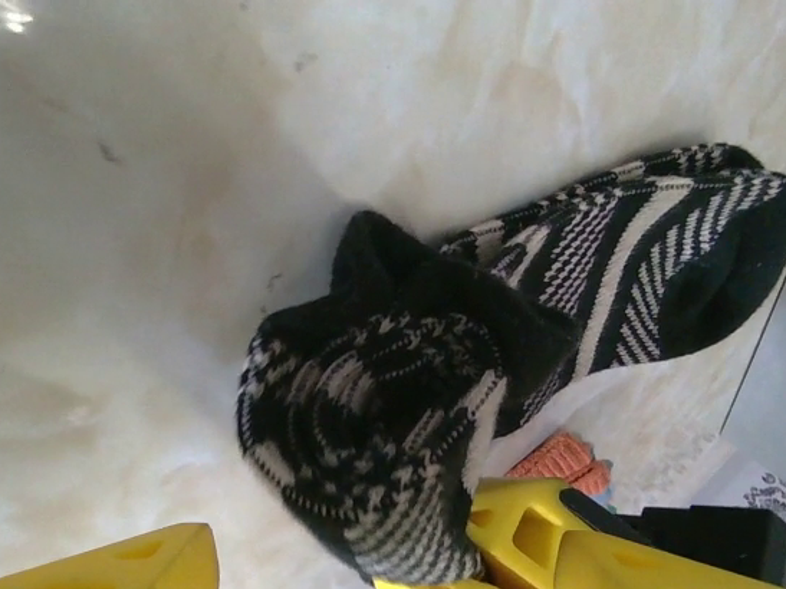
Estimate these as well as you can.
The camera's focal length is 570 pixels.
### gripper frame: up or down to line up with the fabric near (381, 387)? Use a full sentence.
In gripper coordinates, the vertical direction toward the fabric near (381, 387) is up.

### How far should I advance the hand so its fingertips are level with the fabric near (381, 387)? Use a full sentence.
Depth-wise, along the approach, the fabric near (381, 387) lies in front of the fingers by 14 millimeters.

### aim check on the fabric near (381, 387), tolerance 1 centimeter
nope

